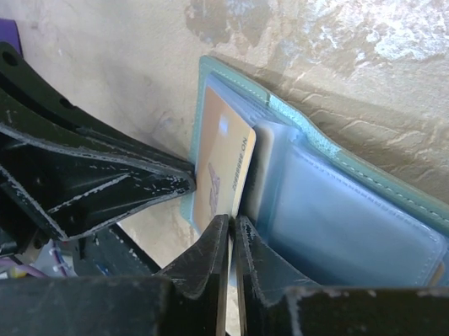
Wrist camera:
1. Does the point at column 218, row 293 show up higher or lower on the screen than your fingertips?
lower
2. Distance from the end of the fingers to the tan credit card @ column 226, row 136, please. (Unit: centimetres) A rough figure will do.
4
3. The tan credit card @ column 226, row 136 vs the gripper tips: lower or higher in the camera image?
higher
